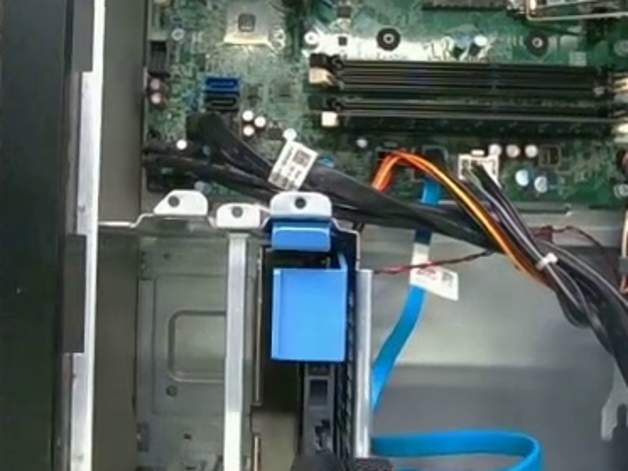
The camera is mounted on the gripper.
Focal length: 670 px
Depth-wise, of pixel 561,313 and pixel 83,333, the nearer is pixel 83,333.
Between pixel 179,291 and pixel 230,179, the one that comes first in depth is pixel 230,179.
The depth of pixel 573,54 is 33.9 cm.
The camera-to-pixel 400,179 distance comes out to 32.4 cm.
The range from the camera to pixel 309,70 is 33.3 cm.
